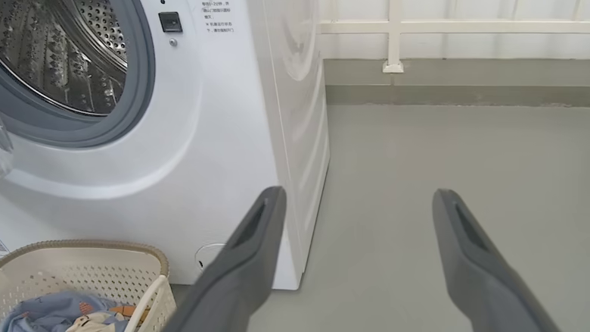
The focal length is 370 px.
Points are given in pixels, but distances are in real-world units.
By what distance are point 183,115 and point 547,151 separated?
0.840 meters

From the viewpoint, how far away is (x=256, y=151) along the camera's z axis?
1.503 ft

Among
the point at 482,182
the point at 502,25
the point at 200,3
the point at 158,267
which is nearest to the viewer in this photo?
the point at 200,3

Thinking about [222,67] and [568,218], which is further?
[568,218]

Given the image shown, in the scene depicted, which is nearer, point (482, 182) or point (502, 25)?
point (482, 182)

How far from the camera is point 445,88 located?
109.9cm

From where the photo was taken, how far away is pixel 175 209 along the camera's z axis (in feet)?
1.786

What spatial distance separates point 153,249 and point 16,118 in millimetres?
250

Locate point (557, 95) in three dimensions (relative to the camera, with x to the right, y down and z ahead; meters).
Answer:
(0.776, -0.205, 1.011)

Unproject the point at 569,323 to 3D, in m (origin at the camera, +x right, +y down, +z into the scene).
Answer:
(0.395, 0.230, 0.507)

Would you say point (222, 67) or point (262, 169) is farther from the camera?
point (262, 169)

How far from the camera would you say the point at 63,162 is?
55.8 cm

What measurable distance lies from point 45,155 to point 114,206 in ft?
0.378

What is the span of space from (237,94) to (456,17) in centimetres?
92.6

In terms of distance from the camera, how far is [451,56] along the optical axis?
121.6cm

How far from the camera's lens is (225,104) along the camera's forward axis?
16.81 inches

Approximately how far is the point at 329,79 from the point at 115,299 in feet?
2.627

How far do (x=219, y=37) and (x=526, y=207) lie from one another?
664 mm

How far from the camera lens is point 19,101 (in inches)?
21.86

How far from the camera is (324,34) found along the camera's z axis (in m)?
1.213

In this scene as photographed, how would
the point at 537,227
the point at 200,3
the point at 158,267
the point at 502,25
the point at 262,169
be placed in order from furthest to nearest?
1. the point at 502,25
2. the point at 537,227
3. the point at 158,267
4. the point at 262,169
5. the point at 200,3

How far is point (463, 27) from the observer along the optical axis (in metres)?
1.028

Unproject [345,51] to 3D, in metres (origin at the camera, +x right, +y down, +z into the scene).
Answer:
(0.165, -0.384, 1.228)
